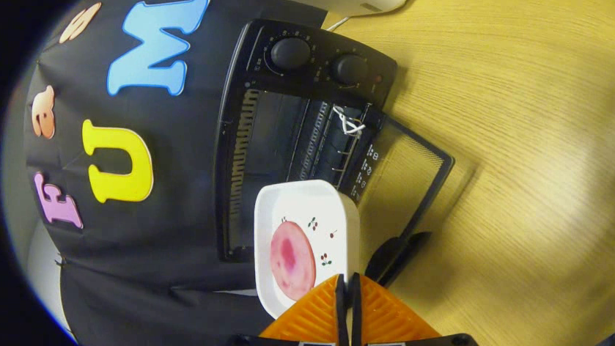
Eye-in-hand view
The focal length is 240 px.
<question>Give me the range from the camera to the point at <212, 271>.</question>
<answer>824 mm</answer>
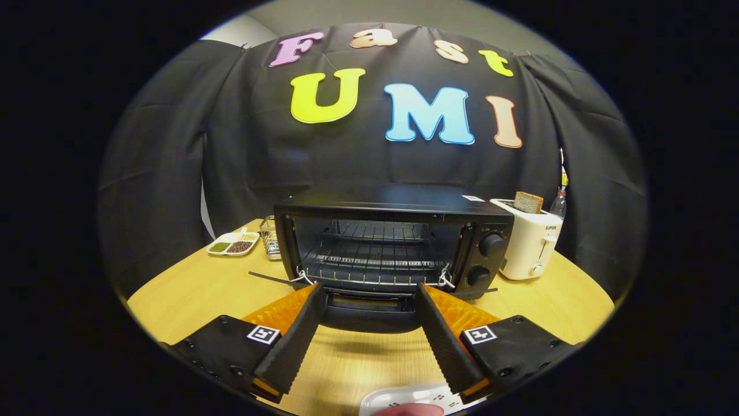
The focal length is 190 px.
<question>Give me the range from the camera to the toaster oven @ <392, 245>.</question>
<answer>414 mm</answer>
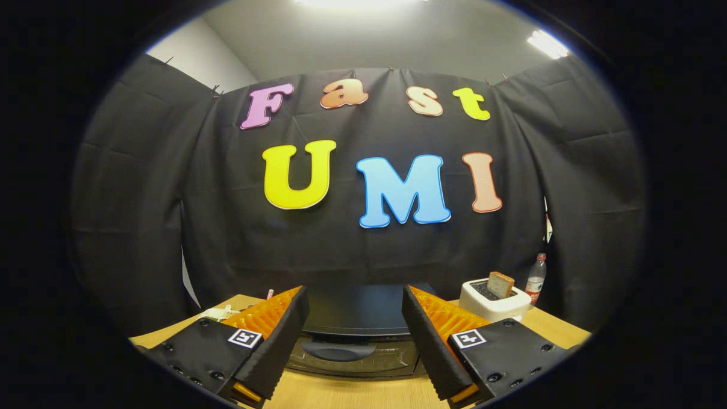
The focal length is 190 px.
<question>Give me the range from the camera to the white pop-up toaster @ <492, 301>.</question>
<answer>290 mm</answer>
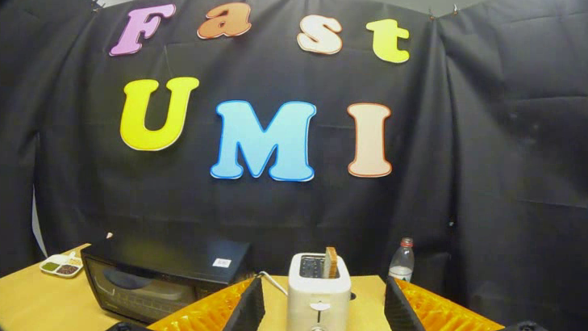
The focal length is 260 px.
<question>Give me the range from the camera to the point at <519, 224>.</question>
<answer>515 mm</answer>
